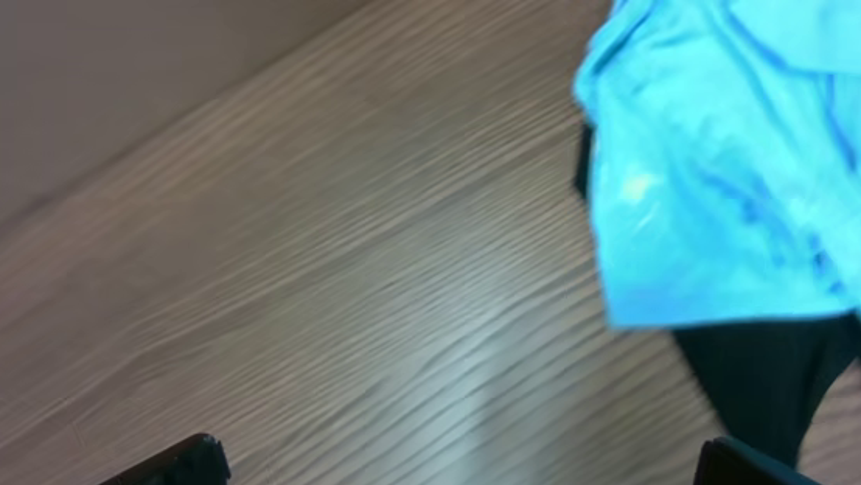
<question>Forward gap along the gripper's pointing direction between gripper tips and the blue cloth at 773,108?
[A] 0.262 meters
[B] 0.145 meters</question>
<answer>A</answer>
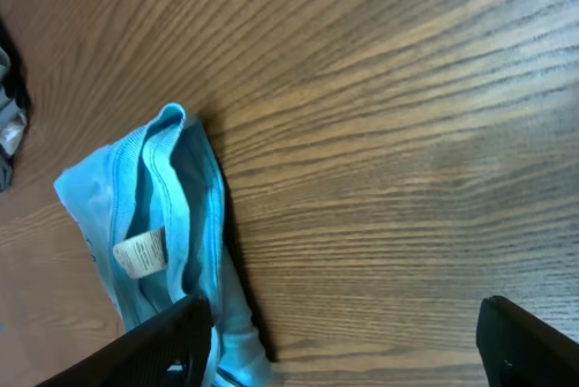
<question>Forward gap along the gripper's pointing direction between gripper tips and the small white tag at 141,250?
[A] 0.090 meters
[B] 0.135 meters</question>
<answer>B</answer>
